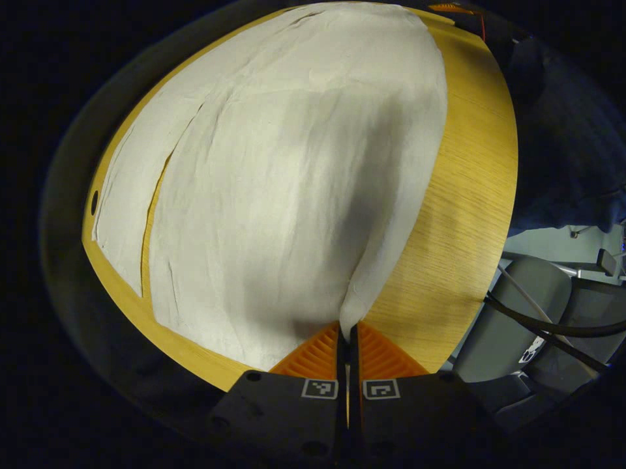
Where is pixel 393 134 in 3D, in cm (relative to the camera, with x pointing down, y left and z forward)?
(-7.3, -4.8, 11.1)

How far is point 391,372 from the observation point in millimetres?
71

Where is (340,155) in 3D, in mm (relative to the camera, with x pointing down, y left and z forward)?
(-55, -15, 118)

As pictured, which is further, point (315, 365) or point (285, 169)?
point (285, 169)

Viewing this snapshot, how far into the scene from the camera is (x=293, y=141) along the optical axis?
12.5 centimetres

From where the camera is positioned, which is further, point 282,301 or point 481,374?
point 481,374

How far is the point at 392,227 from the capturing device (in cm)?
11.1

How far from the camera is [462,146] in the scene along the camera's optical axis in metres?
0.101

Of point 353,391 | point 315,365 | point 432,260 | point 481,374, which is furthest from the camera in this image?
point 481,374

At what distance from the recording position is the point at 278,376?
6.8 cm

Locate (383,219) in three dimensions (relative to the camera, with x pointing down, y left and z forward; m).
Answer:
(-0.010, -0.040, 0.113)

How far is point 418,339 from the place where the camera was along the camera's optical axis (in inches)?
4.35

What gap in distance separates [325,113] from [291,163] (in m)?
0.047

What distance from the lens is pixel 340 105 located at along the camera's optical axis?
117 millimetres

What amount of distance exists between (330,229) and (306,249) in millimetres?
19

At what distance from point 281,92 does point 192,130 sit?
89mm

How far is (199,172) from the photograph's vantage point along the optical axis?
0.139 metres

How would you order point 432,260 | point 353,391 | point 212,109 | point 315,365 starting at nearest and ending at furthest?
1. point 353,391
2. point 315,365
3. point 432,260
4. point 212,109

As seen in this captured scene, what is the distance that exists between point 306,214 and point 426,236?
73 mm

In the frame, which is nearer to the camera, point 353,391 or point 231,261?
point 353,391

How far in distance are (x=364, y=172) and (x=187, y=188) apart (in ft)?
0.439

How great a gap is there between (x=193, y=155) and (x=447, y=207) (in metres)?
0.194

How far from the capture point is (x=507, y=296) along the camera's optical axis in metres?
0.284
